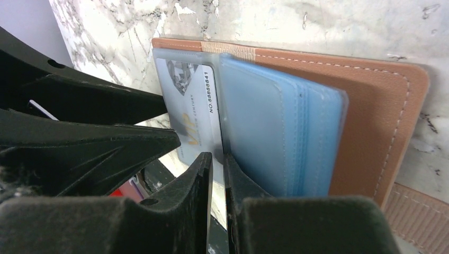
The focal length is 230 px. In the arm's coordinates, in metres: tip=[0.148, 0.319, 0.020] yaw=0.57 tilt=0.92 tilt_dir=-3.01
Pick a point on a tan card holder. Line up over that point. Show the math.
Tan card holder: at (385, 85)
Spot straight below the gripper: (228, 151)
Gap right in the picture ≈ 0.076 m
Gap up in the picture ≈ 0.067 m
Picture right, in the arm's axes = (cos(yaw), sin(yaw)) = (cos(0.57), sin(0.57)) = (0.842, 0.540)
Picture up, in the arm's axes = (-sin(yaw), cos(yaw)) = (-0.540, 0.842)
Move = gap right × picture right + gap up × picture up = 0.076 × (0.842, 0.540) + 0.067 × (-0.540, 0.842) = (0.028, 0.097) m
Goal = tip + move = (0.148, 0.319) + (0.028, 0.097) = (0.176, 0.416) m
Distance to move = √(0.028² + 0.097²) = 0.101 m
Lined up already (within 0.02 m)? 0.101 ≥ 0.02, so no
